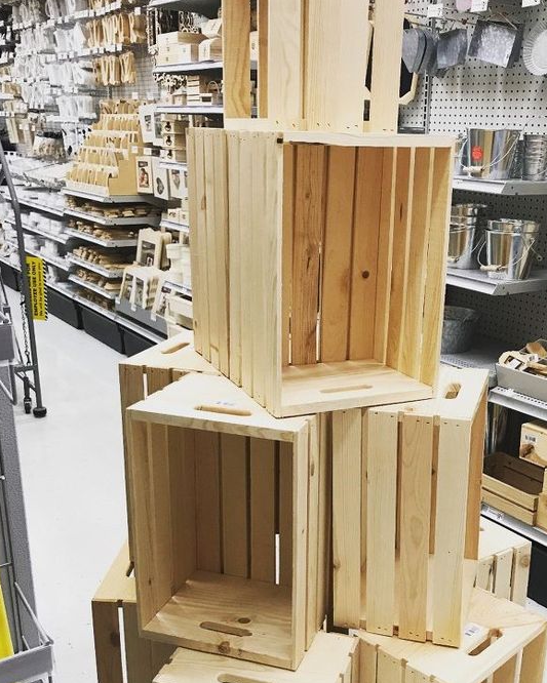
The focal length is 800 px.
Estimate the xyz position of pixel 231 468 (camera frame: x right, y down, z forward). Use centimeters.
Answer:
(-10, 32, 198)

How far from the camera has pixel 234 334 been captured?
6.26 feet

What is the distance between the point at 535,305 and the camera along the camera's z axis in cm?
361

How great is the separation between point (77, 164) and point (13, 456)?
6.00 metres

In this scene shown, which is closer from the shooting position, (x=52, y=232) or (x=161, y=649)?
(x=161, y=649)

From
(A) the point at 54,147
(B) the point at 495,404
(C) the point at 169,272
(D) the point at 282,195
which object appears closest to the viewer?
(D) the point at 282,195

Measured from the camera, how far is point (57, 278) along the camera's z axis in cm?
793

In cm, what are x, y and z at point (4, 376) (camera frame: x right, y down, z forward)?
(-42, 6, 126)

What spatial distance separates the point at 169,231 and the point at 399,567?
14.8 feet

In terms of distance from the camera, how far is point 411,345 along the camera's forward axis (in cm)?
196

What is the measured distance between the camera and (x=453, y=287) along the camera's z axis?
4.21 m

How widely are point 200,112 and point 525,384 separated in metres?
2.92

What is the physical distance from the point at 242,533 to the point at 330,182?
907 mm

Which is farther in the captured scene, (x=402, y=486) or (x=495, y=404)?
(x=495, y=404)

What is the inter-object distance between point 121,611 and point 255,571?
417 mm

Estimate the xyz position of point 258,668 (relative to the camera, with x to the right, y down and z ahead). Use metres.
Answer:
(-0.03, 0.72, 1.73)

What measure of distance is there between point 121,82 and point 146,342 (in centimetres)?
222

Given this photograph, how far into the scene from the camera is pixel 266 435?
1.63 m

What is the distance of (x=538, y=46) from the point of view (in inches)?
125

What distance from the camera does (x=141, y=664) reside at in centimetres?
199

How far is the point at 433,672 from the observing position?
68.1 inches

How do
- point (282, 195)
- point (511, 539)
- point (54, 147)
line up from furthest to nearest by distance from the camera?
point (54, 147)
point (511, 539)
point (282, 195)
